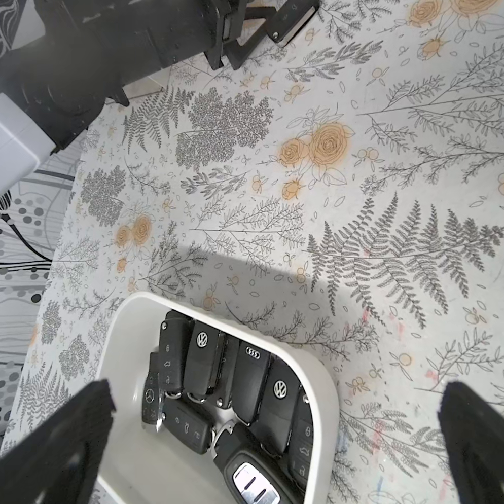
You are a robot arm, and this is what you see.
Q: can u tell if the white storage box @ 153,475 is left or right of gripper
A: Left.
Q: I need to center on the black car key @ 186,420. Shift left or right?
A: Left.
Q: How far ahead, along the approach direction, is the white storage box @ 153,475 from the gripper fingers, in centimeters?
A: Roughly 12.9 cm.
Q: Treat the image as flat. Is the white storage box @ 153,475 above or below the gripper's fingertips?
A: Below.
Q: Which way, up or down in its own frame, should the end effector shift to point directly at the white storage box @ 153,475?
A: Down.
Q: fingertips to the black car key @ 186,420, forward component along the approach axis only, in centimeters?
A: Roughly 15.0 cm.
